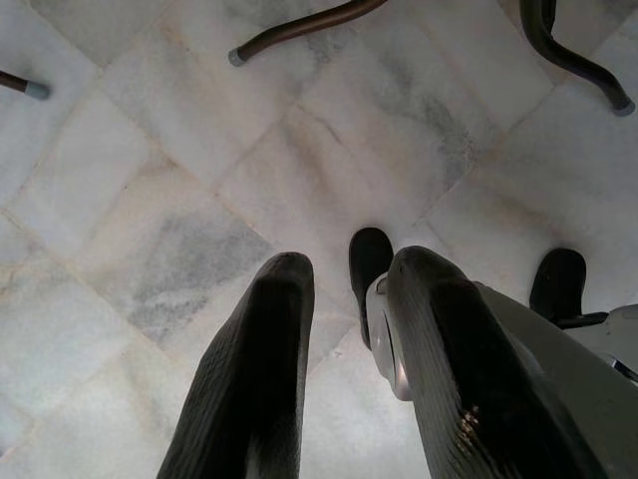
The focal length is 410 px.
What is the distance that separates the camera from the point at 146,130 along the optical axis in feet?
2.22

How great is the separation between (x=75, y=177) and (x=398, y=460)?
2.343 feet

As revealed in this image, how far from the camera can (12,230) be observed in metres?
0.68

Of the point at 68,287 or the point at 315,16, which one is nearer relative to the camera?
the point at 315,16

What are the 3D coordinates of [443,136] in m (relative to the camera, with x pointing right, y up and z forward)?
(0.199, 0.168, 0.658)

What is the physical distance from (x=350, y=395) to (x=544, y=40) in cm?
57.1

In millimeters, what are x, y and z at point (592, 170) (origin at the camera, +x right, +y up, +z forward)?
(439, 112, 648)

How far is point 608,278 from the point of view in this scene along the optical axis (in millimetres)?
644

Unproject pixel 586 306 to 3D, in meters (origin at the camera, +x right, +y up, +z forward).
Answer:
(0.427, -0.108, 0.644)

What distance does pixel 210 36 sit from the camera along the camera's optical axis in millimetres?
676

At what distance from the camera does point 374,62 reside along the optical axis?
0.66 m

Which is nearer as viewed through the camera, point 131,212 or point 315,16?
point 315,16

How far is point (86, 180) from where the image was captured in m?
0.68

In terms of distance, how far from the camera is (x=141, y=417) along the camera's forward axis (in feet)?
2.21

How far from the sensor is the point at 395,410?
2.150 ft

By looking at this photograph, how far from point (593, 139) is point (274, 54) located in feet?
1.77

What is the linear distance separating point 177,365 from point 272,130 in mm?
420

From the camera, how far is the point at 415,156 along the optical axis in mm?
659

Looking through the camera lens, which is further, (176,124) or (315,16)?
(176,124)

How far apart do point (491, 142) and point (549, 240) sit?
185mm

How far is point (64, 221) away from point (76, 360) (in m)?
0.24
